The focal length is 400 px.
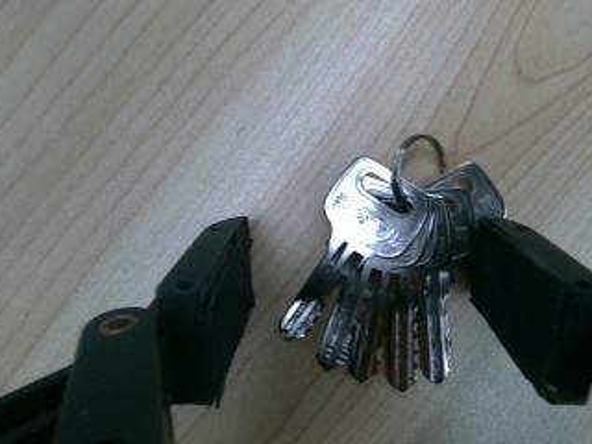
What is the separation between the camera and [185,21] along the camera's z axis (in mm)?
110

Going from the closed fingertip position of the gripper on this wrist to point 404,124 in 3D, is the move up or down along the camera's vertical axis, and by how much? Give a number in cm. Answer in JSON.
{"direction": "up", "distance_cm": 3.4}

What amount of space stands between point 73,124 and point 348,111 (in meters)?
0.074

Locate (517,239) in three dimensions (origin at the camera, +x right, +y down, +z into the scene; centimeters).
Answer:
(4.3, 0.3, 7.6)

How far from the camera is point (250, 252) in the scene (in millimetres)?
108

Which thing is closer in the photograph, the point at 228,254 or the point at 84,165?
the point at 228,254

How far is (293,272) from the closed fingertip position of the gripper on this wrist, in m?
0.019

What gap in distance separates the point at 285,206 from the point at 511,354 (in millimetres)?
63

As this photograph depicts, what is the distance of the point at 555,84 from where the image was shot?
0.340 ft

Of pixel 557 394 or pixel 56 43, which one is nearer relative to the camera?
pixel 557 394

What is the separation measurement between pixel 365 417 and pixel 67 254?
9.1 cm

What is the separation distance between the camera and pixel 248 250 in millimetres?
106

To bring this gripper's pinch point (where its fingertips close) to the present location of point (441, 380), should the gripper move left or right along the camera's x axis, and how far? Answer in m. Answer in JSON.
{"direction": "right", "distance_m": 0.022}

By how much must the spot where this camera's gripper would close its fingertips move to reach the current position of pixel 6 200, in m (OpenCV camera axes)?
(-0.095, -0.013, 0.000)

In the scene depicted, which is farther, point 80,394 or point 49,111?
point 49,111

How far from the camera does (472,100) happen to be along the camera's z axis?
0.344 ft

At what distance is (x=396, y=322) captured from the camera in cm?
10.4

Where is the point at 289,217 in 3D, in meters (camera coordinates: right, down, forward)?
(-0.002, -0.001, 0.108)

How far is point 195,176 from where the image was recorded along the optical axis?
4.31 inches

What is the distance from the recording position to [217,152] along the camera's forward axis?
0.109 meters

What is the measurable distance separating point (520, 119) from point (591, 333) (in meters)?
0.063

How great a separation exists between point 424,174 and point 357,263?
0.098 feet

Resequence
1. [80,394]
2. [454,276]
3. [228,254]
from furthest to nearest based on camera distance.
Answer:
[454,276], [228,254], [80,394]

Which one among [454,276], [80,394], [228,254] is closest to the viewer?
[80,394]

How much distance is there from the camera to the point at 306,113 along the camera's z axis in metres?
0.108

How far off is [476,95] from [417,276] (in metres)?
0.051

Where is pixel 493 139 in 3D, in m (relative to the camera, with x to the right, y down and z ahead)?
(0.053, -0.022, 0.105)
